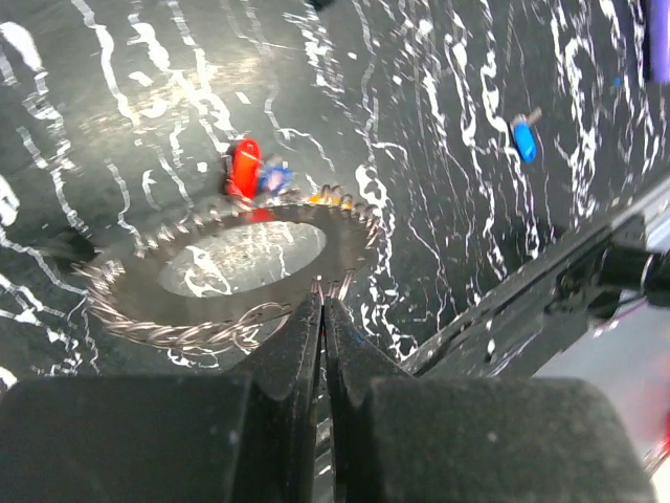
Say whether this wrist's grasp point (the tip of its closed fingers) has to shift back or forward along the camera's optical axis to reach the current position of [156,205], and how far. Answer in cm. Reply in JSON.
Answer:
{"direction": "forward", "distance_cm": 13.8}

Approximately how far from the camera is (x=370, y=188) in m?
0.368

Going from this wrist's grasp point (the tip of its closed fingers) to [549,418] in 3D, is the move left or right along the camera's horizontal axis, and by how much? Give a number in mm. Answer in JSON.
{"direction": "right", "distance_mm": 19}

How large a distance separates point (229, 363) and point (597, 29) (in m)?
0.550

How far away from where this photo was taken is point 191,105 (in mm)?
286

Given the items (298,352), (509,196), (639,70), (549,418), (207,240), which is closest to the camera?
(549,418)

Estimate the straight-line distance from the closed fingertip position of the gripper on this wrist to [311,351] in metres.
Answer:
0.056

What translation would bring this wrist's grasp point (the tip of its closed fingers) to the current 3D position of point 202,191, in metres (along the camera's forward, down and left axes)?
(0.151, -0.065, 0.090)

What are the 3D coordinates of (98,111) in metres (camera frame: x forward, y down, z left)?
(0.261, -0.092, 0.147)

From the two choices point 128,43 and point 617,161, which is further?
point 617,161

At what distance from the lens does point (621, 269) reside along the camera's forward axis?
53.1 cm

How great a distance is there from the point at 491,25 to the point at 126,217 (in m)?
0.381

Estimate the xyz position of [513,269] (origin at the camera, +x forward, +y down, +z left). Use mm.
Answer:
(484, 18, -221)

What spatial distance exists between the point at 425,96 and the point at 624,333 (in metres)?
0.536

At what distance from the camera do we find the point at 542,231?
49.7 centimetres

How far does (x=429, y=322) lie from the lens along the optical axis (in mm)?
434

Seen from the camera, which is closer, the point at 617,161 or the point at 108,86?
the point at 108,86

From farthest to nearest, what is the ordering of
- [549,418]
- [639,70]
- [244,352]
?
[639,70] → [244,352] → [549,418]

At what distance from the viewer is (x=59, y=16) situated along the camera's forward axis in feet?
0.796

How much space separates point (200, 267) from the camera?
1.016 ft

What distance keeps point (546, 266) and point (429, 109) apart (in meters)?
0.273

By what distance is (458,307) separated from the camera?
1.478 feet

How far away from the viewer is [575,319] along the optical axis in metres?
0.568

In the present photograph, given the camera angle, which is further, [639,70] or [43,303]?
[639,70]

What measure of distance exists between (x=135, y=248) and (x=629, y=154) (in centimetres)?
62.9

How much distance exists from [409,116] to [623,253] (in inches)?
14.87

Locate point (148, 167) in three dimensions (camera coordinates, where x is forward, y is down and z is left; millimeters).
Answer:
(280, -60, 123)
